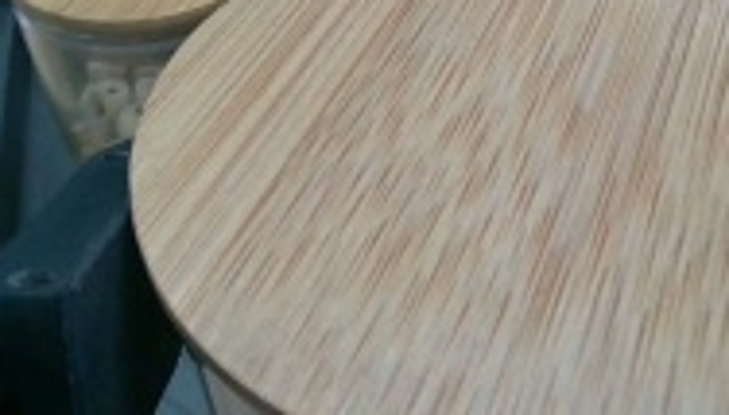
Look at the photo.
Q1. Depth check: which is nearer the camera, the spot at pixel (29, 102) or the spot at pixel (475, 126)? Use a full sentence.
A1. Between the spot at pixel (29, 102) and the spot at pixel (475, 126), the one closer to the camera is the spot at pixel (475, 126).

Q2. How far is the spot at pixel (440, 32) from the jar seen at (506, 234)? Use a full sentence.
A2. A string stretched from the spot at pixel (440, 32) to the jar seen at (506, 234) would measure 0.021 metres.

Q3. In this image, is the jar seen at (506, 234) over 0.033 metres away from the camera? Yes or no?
A3. Yes

Q4. Depth estimate for the spot at pixel (560, 362), please. Use a full sentence.
A4. The camera is separated from the spot at pixel (560, 362) by 0.049 metres.

